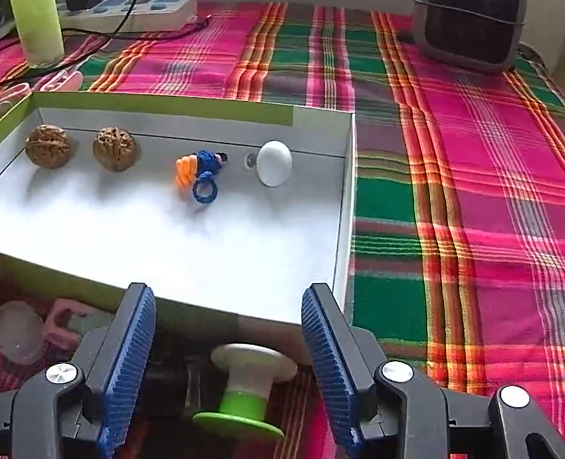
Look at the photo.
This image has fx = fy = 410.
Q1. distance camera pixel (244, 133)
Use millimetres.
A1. About 259 millimetres.

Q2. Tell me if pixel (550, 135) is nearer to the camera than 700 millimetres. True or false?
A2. True.

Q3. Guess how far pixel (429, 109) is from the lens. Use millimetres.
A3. About 314 millimetres.

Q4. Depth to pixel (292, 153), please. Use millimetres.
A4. About 262 millimetres.

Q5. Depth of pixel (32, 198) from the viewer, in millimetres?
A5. About 228 millimetres.

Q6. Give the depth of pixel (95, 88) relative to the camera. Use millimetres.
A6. About 324 millimetres.

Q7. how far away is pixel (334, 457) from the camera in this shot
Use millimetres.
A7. About 144 millimetres.

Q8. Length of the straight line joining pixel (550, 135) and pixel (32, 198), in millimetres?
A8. About 415 millimetres.

